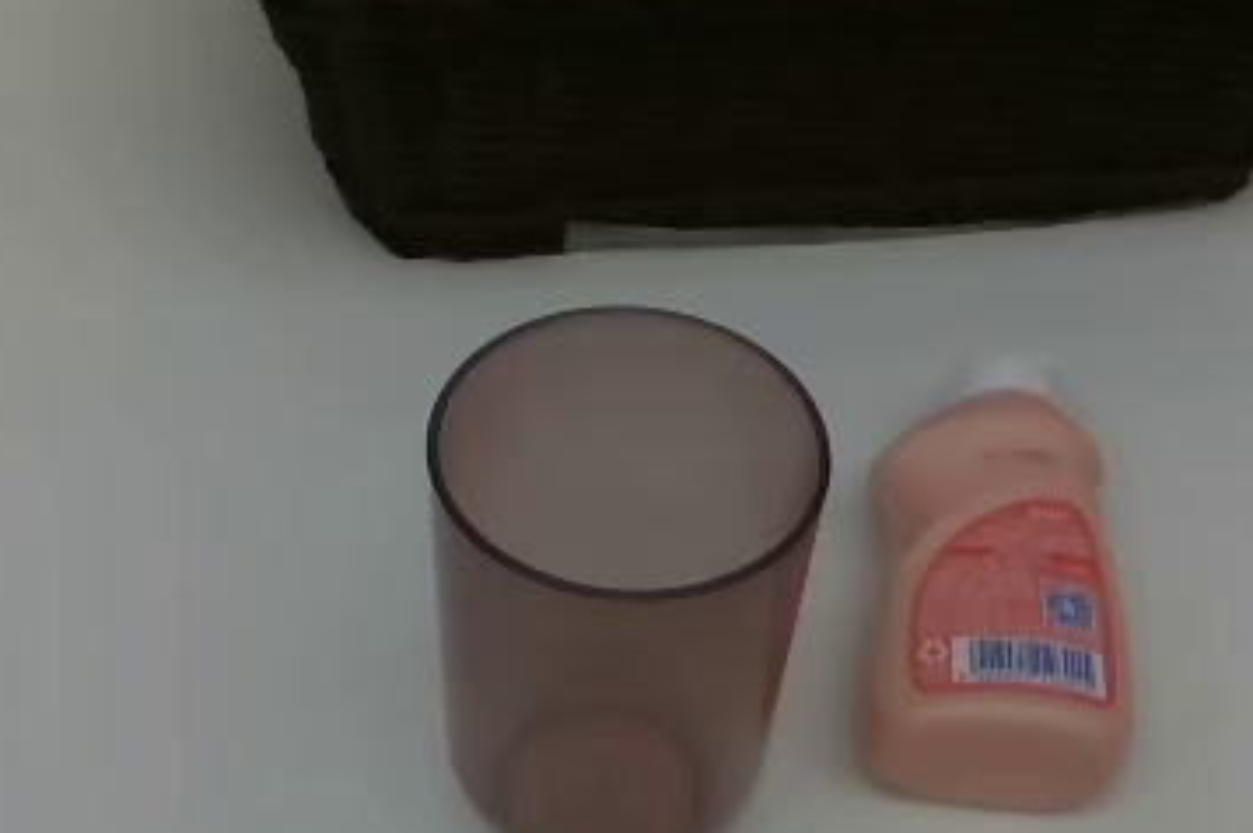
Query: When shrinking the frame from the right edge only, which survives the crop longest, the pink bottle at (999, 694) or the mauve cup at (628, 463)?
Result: the mauve cup
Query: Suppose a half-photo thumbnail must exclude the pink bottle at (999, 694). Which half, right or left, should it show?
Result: left
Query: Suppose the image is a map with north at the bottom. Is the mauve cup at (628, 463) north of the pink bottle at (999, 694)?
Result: no
